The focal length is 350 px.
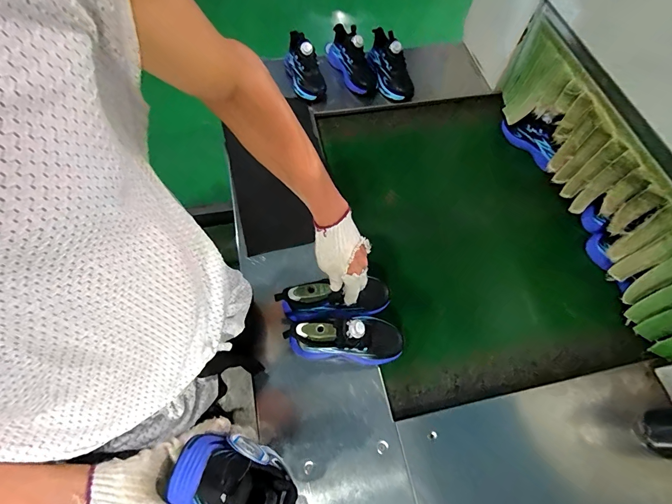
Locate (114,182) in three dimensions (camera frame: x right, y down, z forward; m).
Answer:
(-0.164, -0.052, 0.261)

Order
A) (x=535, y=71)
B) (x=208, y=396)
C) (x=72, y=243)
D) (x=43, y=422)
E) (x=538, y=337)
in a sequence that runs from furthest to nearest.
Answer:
(x=535, y=71)
(x=538, y=337)
(x=208, y=396)
(x=43, y=422)
(x=72, y=243)

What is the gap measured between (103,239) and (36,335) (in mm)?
80

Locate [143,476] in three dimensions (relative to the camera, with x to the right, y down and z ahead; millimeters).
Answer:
(-194, 227, 355)

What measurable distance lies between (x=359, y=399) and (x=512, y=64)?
963mm

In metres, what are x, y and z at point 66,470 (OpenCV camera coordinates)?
(-0.264, 0.213, 0.343)

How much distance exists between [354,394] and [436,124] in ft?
2.471

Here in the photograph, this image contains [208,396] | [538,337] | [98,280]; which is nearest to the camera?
[98,280]

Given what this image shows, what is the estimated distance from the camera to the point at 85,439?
1.144 feet

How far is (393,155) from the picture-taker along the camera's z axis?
100.7 centimetres

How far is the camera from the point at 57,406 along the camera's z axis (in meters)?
0.315

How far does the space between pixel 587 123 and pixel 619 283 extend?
347 millimetres

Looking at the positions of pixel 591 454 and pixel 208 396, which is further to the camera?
pixel 591 454

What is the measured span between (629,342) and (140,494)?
866mm

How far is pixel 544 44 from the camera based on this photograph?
0.835 metres

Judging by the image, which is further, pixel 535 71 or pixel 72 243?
pixel 535 71

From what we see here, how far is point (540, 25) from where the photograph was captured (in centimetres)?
84.4

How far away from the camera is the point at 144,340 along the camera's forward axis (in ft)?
1.131

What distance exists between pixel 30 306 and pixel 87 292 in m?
0.042

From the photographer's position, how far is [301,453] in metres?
0.599

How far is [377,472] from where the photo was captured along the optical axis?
1.951 feet

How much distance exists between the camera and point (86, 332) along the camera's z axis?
28.6 cm

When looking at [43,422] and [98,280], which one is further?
[43,422]
